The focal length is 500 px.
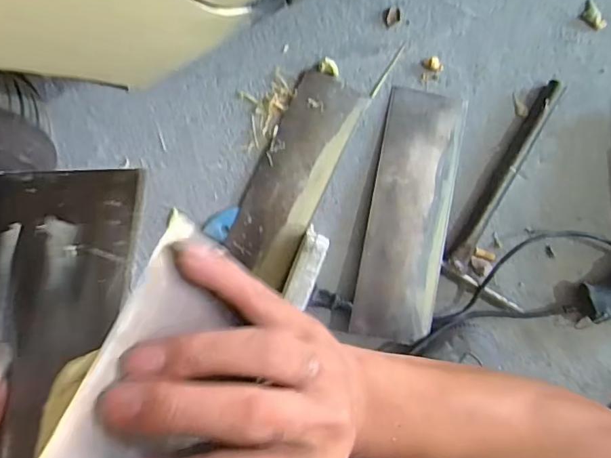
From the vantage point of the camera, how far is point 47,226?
212 mm

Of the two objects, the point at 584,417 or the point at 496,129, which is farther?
the point at 496,129

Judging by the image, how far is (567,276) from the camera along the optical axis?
624 millimetres

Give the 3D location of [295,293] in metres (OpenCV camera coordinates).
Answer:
(-0.010, 0.074, 0.584)

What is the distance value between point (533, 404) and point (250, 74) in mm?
491

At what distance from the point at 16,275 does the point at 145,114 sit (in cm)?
46.3

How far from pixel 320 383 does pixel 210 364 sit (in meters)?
0.05

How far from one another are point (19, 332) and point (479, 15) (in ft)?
2.01

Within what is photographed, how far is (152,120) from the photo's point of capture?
0.64 m

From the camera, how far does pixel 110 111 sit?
641 millimetres

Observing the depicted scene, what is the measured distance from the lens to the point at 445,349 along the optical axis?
596mm

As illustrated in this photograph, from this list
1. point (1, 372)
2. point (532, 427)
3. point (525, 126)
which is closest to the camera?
point (1, 372)

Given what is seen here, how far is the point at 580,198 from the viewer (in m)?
0.62

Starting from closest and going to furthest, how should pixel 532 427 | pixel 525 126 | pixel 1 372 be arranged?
pixel 1 372 → pixel 532 427 → pixel 525 126

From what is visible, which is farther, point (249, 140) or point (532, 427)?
point (249, 140)

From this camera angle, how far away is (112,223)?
0.668 feet

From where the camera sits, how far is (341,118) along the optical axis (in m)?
0.62

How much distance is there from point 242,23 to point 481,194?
1.211 feet

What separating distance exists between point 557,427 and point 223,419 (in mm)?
243

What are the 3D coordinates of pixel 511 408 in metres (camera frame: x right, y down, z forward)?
(0.129, 0.113, 0.309)

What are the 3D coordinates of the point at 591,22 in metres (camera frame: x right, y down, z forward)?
(0.361, -0.261, 0.591)

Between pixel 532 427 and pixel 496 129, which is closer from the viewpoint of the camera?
pixel 532 427

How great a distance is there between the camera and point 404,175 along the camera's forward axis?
61.7 centimetres
